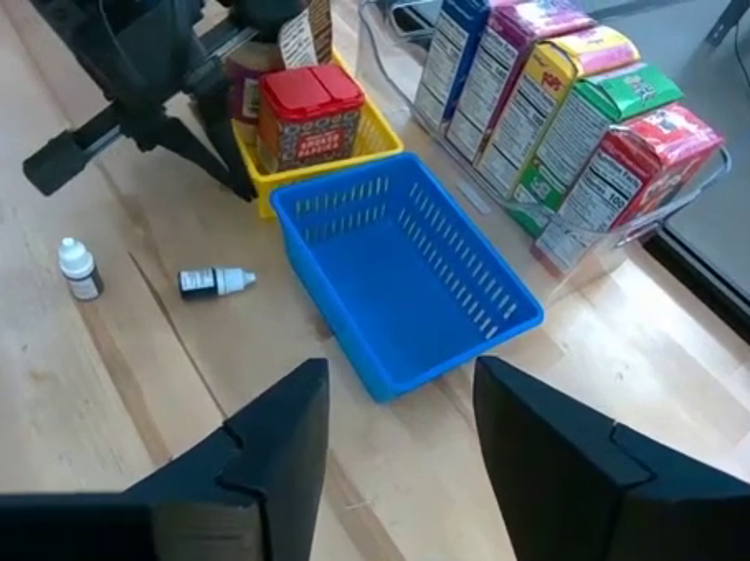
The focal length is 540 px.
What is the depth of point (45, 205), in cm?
37.2
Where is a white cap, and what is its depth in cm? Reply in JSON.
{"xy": [76, 258], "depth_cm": 31.1}
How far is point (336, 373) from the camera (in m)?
0.338
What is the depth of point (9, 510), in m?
0.034
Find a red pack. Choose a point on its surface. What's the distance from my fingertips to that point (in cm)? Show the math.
Where the fingertips would meet: pixel (415, 387), depth ≈ 10.9 cm
Red pack: pixel (311, 96), depth ≈ 35.5 cm
Forward = object depth − fingertip depth = 35.5 − 10.9 = 24.6 cm
Right of the fingertips ≈ -4.5 cm
Down from the fingertips ≈ -15.0 cm
Total distance = √(forward² + right² + down²) = √(24.6² + (-4.5)² + (-15.0)²) = 29.2 cm
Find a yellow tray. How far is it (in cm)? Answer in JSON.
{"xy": [377, 142], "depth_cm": 40.6}
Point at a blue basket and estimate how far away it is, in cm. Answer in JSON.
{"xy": [418, 291], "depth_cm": 38.1}
